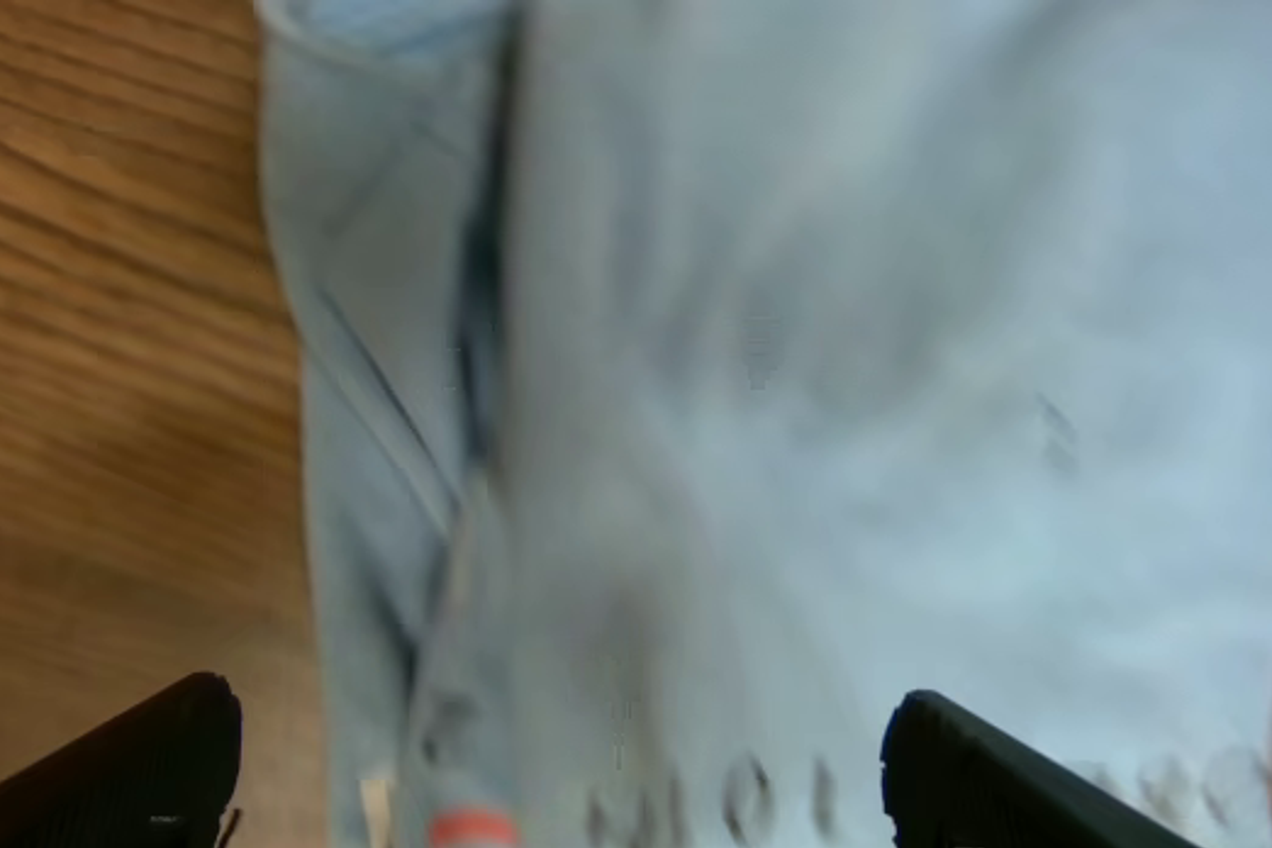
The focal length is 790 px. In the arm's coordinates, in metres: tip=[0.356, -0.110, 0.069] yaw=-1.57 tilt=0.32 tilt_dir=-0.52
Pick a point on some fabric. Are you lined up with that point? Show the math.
Fabric: at (817, 296)
Spot straight below the gripper: (509, 546)
Gap right in the image ≈ 0.063 m
Gap up in the image ≈ 0.051 m
Image right, in the arm's axes = (cos(yaw), sin(yaw)) = (cos(-1.57), sin(-1.57)) = (0.001, -1.000)
Image up, in the arm's axes = (-sin(yaw), cos(yaw)) = (1.000, 0.001)
Move = gap right × image right + gap up × image up = 0.063 × (0.001, -1.000) + 0.051 × (1.000, 0.001) = (0.051, -0.063) m
New position = tip + move = (0.356, -0.110) + (0.051, -0.063) = (0.407, -0.173) m
Length of the move = √(0.051² + (-0.063)²) = 0.081 m
Lined up (within 0.02 m)? 0.081 ≥ 0.02, so no
